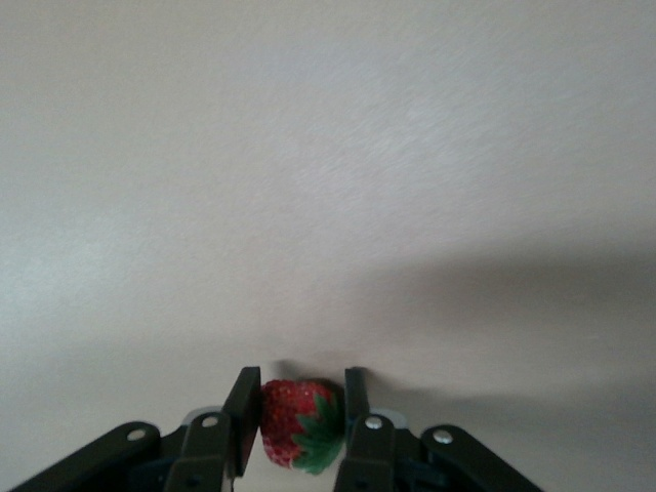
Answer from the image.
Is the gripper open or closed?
Closed around an object
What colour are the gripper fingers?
Black
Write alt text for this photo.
A black robot gripper holds a strawberry between its fingers above a plain pale surface.
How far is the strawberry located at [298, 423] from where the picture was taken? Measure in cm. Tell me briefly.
Around 14.4 cm.
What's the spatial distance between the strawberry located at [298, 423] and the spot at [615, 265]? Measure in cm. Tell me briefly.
About 11.7 cm.
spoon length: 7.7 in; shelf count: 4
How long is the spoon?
The spoon is 7.7 in long.
